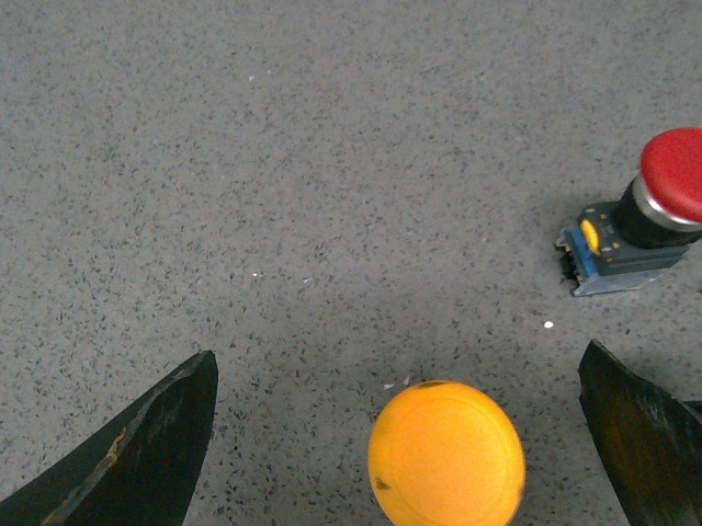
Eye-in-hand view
Tell me whether the red-capped button at (671, 176) sits left of the fingers. no
Tell me whether the round yellow cap at (446, 454) sits left of the fingers. no
How far must the jaws travel forward to reach the level of the red-capped button at (671, 176)? (in centimetres) A rough figure will do. Leave out the unit. 6
